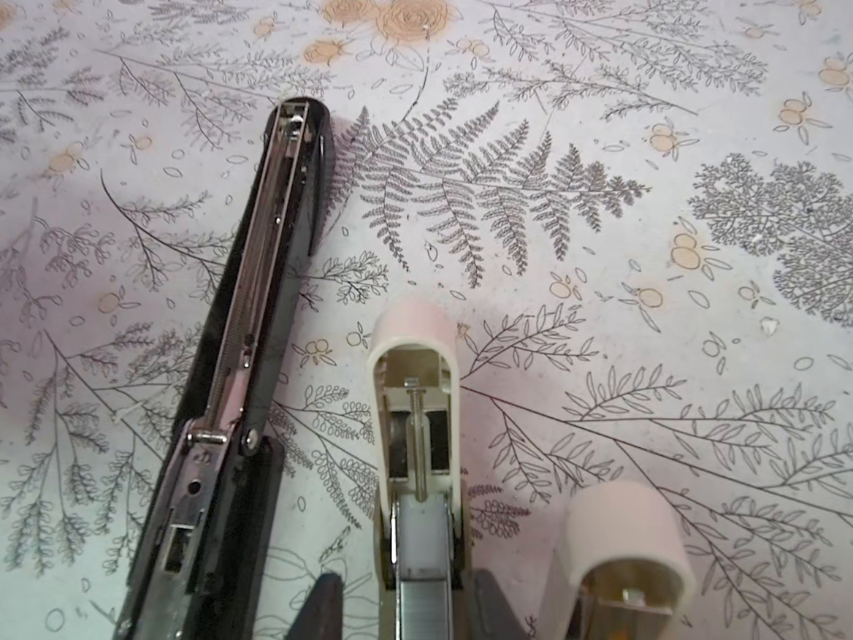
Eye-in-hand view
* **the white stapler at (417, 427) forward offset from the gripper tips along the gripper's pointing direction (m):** 0.040
